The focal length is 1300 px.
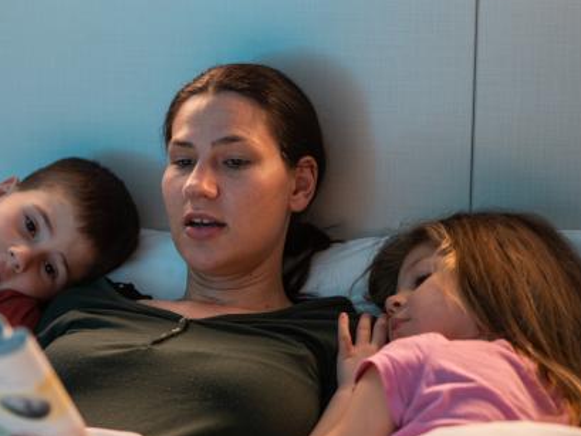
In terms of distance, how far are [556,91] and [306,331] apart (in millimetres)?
494

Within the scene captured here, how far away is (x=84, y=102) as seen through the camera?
204 cm

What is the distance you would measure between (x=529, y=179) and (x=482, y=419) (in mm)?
596

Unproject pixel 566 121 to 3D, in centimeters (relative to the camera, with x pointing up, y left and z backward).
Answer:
(13, -37, -184)

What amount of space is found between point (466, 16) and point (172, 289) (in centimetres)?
57

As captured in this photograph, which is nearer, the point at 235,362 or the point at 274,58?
the point at 235,362

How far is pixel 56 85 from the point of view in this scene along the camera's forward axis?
6.75 feet

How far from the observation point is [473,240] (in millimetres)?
1613

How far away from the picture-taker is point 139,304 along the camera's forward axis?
1710mm

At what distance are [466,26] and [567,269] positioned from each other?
402 mm

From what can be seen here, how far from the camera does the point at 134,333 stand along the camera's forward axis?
1.64 metres

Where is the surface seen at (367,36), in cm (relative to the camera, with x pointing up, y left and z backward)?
(26, -11, -189)

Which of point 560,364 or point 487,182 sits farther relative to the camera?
point 487,182

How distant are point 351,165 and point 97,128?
1.37ft

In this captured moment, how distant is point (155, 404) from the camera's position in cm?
152

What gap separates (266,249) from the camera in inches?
69.8

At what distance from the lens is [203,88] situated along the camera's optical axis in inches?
70.3

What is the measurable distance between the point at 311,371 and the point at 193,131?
0.36 meters

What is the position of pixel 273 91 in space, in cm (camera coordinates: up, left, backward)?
(17, 2, -180)

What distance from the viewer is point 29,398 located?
3.50 feet
